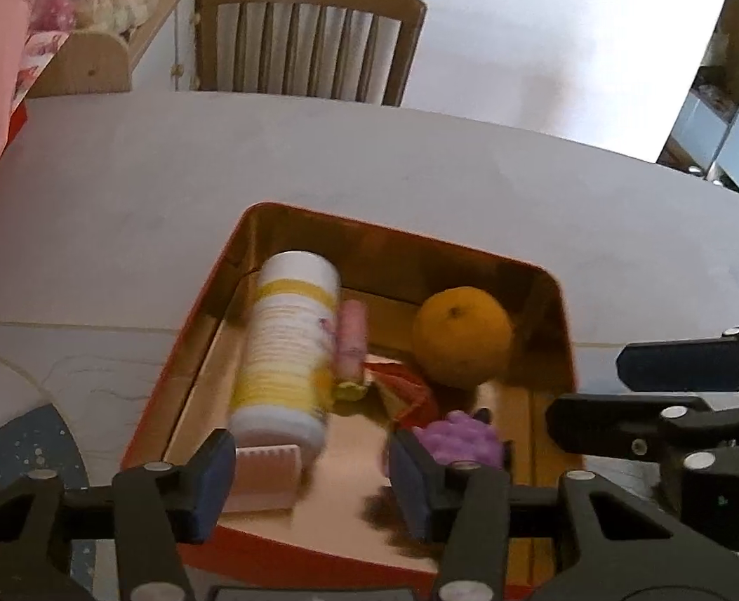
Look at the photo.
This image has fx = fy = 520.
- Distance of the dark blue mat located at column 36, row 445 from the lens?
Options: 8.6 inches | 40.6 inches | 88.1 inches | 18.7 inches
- 8.6 inches
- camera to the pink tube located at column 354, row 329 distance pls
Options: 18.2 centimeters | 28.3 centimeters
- 28.3 centimeters
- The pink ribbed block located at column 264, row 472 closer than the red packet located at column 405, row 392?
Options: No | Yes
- Yes
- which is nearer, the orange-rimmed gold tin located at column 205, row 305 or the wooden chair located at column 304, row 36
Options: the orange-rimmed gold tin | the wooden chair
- the orange-rimmed gold tin
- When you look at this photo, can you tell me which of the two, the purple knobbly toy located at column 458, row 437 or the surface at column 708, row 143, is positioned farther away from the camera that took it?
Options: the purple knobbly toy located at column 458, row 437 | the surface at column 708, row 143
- the surface at column 708, row 143
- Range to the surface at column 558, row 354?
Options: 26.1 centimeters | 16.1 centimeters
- 26.1 centimeters
